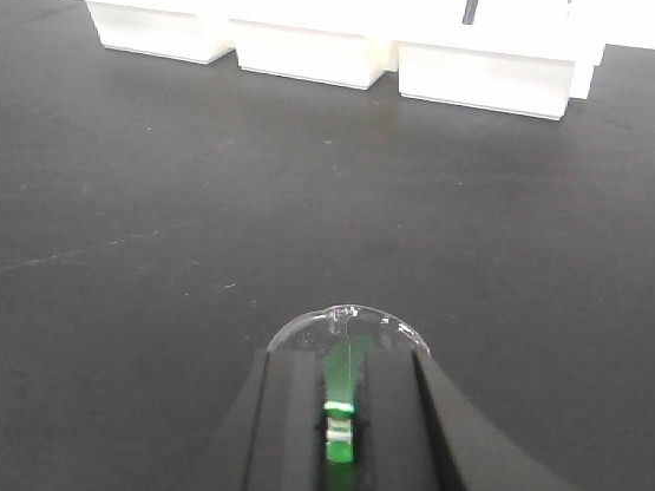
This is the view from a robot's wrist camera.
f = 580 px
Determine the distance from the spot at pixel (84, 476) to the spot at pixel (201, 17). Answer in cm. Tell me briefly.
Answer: They're about 41.8 cm apart.
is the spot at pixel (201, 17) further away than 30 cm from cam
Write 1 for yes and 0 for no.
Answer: 1
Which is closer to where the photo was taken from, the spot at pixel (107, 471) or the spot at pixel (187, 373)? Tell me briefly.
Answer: The spot at pixel (107, 471) is closer to the camera.
